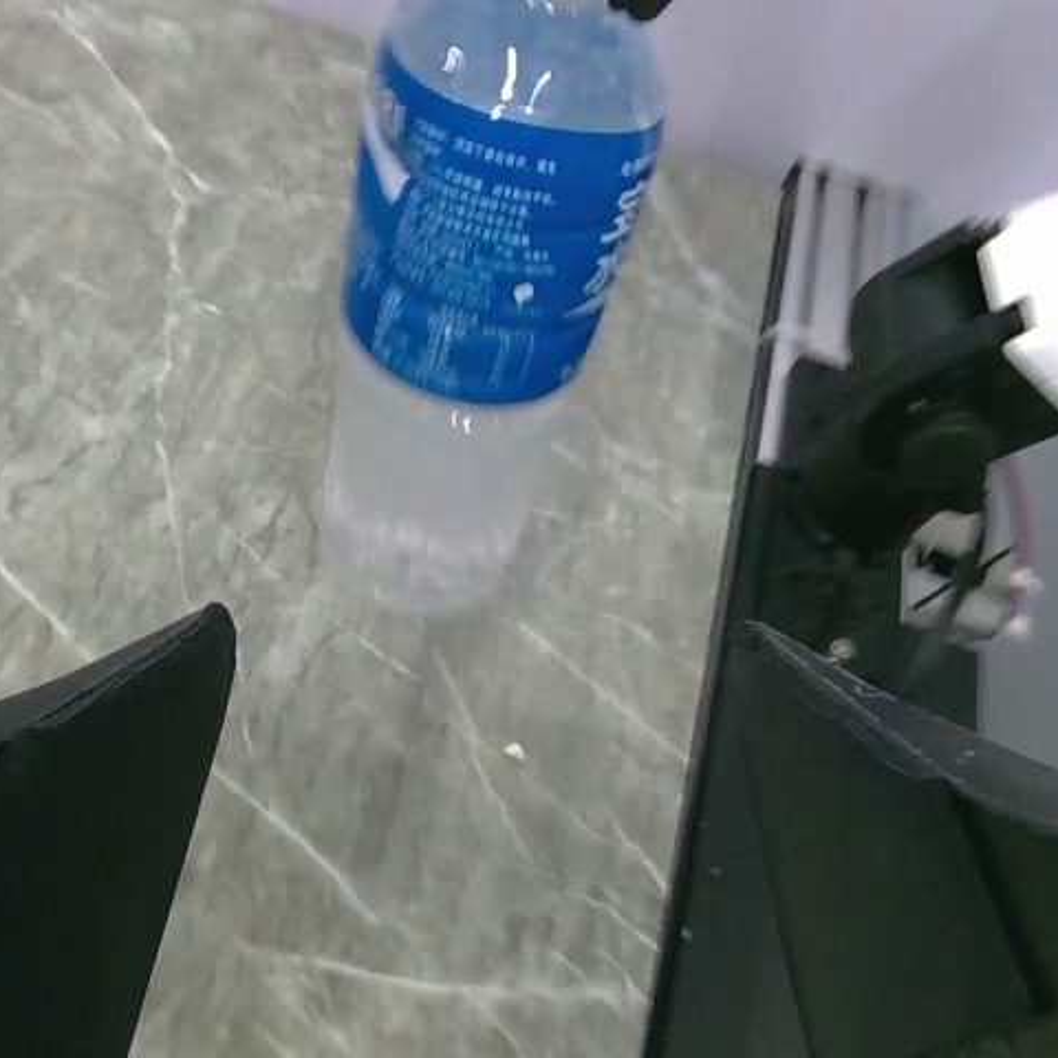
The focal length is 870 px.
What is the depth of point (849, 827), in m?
0.095
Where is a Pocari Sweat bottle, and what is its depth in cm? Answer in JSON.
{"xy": [512, 111], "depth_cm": 15.5}
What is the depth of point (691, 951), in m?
0.324
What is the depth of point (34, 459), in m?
0.368
